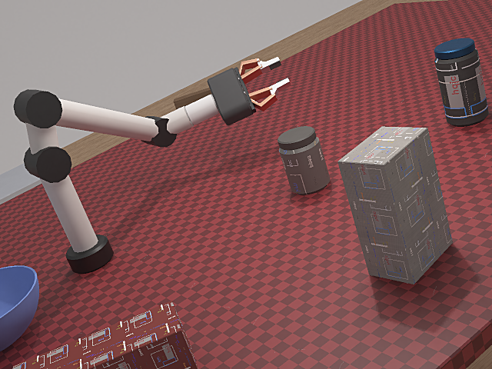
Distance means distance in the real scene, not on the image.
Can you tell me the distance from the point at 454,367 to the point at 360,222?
0.689ft

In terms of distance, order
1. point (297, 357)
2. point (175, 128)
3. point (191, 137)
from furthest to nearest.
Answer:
point (191, 137)
point (175, 128)
point (297, 357)

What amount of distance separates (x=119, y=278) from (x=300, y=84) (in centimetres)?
83.0

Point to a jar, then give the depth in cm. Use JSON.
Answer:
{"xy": [461, 82], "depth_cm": 117.2}

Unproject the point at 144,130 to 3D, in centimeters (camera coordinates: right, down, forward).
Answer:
(-19.0, -10.1, 129.8)

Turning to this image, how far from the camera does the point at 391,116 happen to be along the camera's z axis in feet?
4.46

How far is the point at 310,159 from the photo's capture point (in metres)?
1.13

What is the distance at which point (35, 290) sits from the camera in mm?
1008

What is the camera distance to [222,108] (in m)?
1.32

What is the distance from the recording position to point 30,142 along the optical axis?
108.2 centimetres

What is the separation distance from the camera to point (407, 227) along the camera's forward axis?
824mm

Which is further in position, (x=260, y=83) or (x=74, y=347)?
(x=260, y=83)

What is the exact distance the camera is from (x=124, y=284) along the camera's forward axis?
1.07 m

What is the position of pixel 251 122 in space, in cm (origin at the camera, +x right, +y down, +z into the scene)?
(1.3, -14.2, 158.9)

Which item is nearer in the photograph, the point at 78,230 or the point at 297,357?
the point at 297,357

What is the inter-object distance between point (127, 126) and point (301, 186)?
340 millimetres

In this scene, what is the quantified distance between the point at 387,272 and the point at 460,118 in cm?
44.8

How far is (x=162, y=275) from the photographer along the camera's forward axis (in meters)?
1.06
